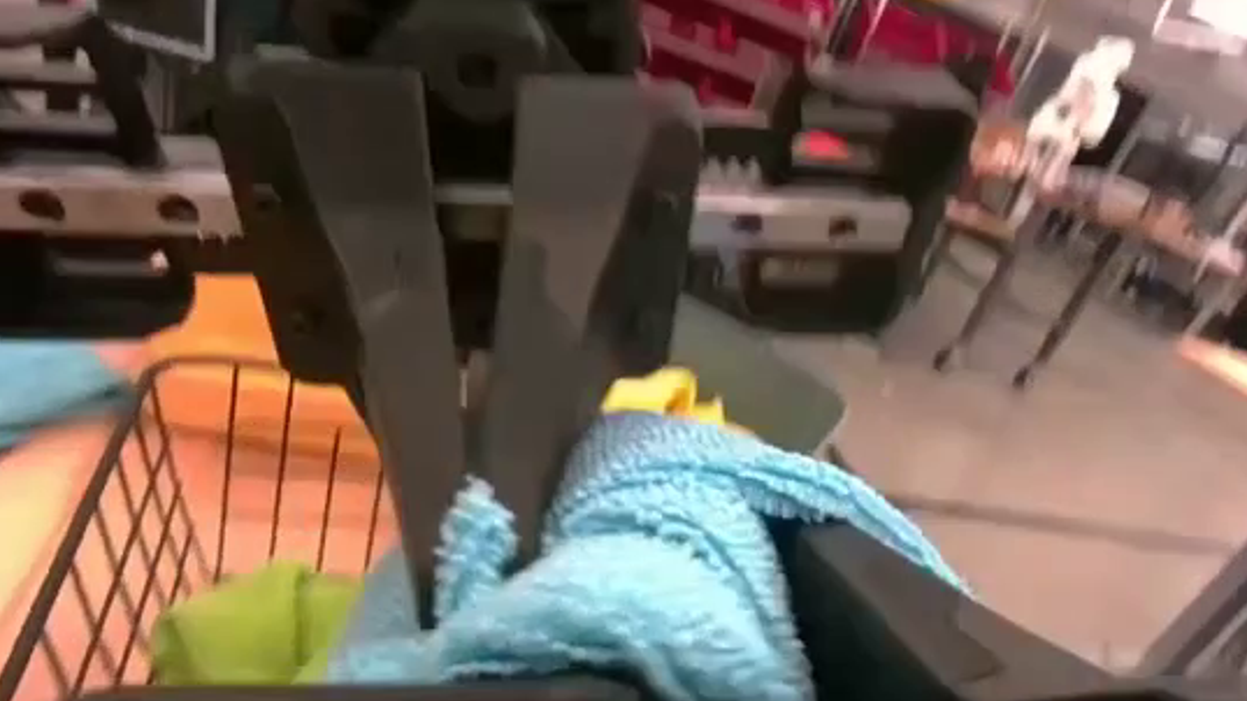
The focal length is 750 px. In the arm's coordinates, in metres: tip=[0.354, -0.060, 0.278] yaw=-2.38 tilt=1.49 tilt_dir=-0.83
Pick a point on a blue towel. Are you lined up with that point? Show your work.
Blue towel: pixel (649, 595)
Where the gripper would land if it went straight down: below the picture
Error right in the picture ≈ -0.016 m
Error up in the picture ≈ -0.032 m, ignoring height (the point only appears above the landing spot because of the viewpoint)
Picture right, in the arm's axes = (cos(yaw), sin(yaw)) = (cos(-2.38), sin(-2.38)) = (-0.724, -0.690)
Picture up, in the arm's axes = (-sin(yaw), cos(yaw)) = (0.690, -0.724)
Move = error right × picture right + error up × picture up = -0.016 × (-0.724, -0.690) + (-0.032) × (0.690, -0.724) = (-0.010, 0.034) m
Target = tip + move = (0.354, -0.060) + (-0.010, 0.034) = (0.344, -0.026) m
Distance to move = √((-0.010)² + 0.034²) = 0.035 m
Lined up (within 0.02 m)? 0.035 ≥ 0.02, so no
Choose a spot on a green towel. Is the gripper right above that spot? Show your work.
Green towel: pixel (251, 632)
Where the gripper would land if it went straight down: below the picture
Error right in the picture ≈ -0.123 m
Error up in the picture ≈ 0.136 m
Picture right, in the arm's axes = (cos(yaw), sin(yaw)) = (cos(-2.38), sin(-2.38)) = (-0.724, -0.690)
Picture up, in the arm's axes = (-sin(yaw), cos(yaw)) = (0.690, -0.724)
Move = error right × picture right + error up × picture up = -0.123 × (-0.724, -0.690) + 0.136 × (0.690, -0.724) = (0.183, -0.014) m
Target = tip + move = (0.354, -0.060) + (0.183, -0.014) = (0.537, -0.074) m
Distance to move = √(0.183² + (-0.014)²) = 0.184 m
Lined up (within 0.02 m)? 0.184 ≥ 0.02, so no
